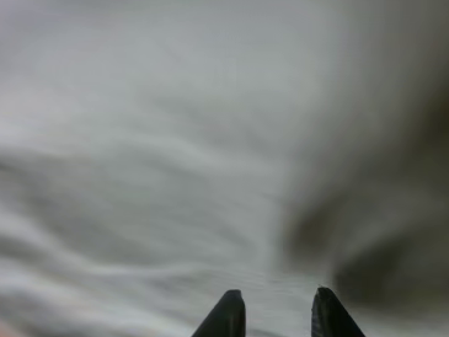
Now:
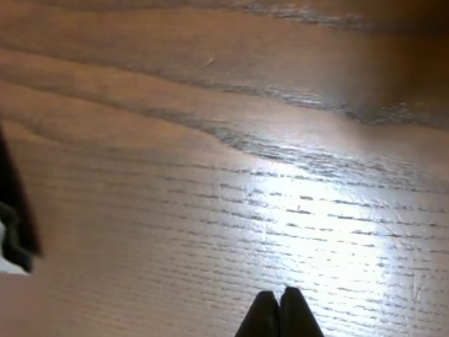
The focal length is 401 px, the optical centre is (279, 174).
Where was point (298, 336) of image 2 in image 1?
on the gripper
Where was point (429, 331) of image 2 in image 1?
out of view
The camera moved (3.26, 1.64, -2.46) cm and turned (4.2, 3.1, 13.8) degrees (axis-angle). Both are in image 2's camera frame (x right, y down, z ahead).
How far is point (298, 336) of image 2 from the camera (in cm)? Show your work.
Match in image 1: it moves with the camera, so can't triangulate
Depth by eye ≈ 7.0 cm
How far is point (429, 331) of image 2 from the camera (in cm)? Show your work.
Match in image 1: out of view, so can't triangulate
Depth by eye ≈ 14.7 cm
